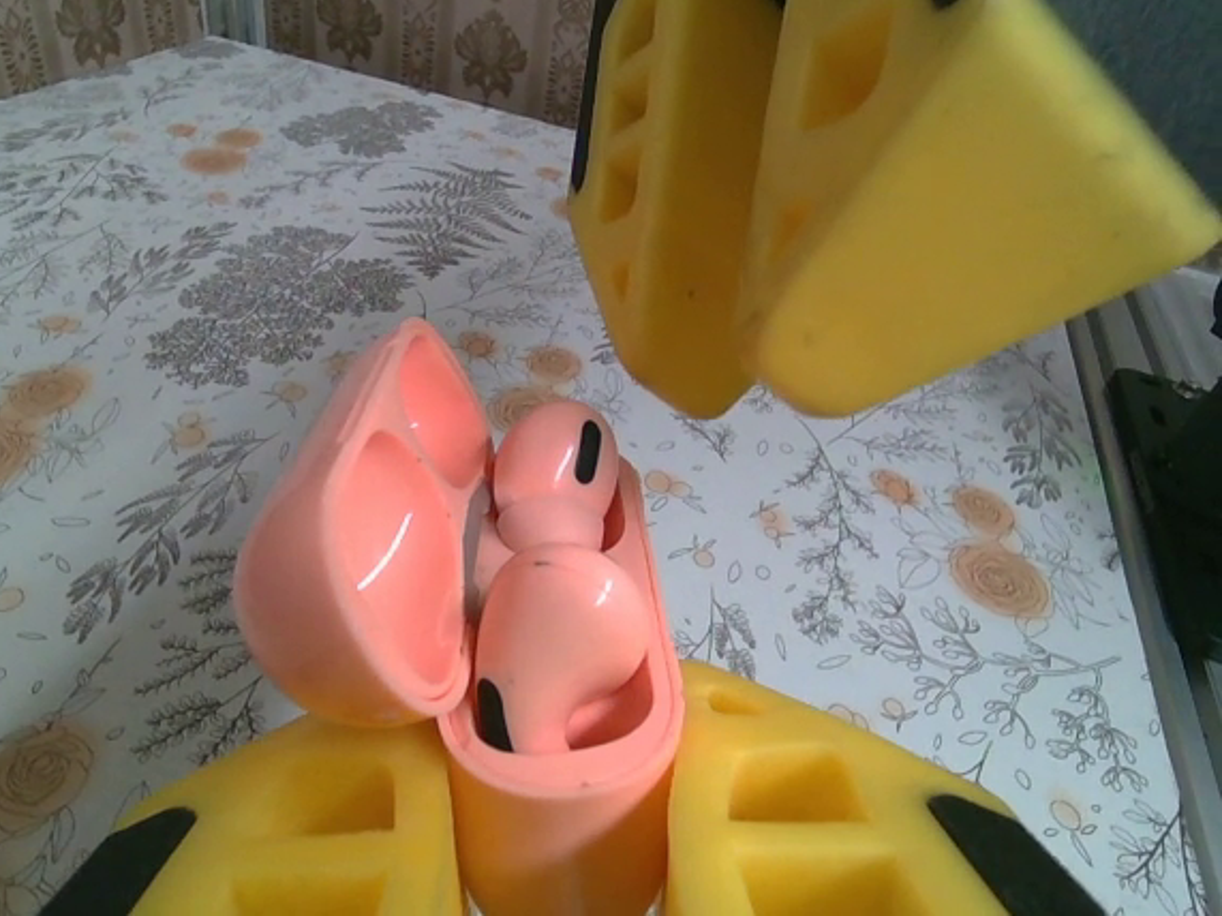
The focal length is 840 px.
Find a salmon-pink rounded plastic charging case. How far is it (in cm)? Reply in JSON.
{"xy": [349, 589], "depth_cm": 5.8}
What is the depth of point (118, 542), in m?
0.288
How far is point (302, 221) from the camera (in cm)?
48.7
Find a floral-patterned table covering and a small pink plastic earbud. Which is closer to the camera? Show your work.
Floral-patterned table covering: pixel (125, 272), depth ~ 42.0 cm
Small pink plastic earbud: pixel (563, 632), depth ~ 6.8 cm
Compare the depths: 6.8 < 42.0
Answer: small pink plastic earbud
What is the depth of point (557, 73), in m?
0.705
